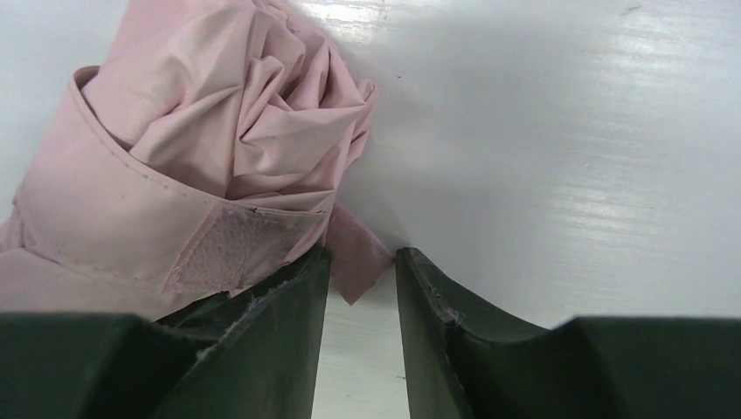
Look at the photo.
Looking from the camera, where would a wedge on the strap at x=114, y=210 stop it from drifting sideways into the bunched umbrella at x=236, y=114, left or right? right
With x increasing to the right across the image, is the x-coordinate of the bunched umbrella at x=236, y=114 greater than that of the strap at x=114, y=210? yes
If the image is revealed gradually from the bottom up, which of the strap at x=114, y=210 or the bunched umbrella at x=236, y=114 appears first? the strap
Suppose the image is mirrored top-to-bottom; is the bunched umbrella at x=236, y=114 then positioned higher in it than the strap at x=114, y=210? no
